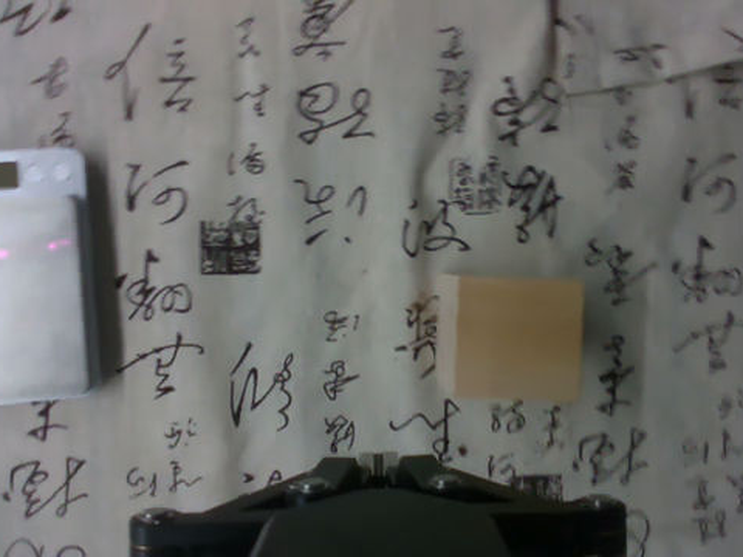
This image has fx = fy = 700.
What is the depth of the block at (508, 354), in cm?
32.9
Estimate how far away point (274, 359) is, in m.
0.373
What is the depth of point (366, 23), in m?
0.371
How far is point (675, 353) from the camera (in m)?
0.393
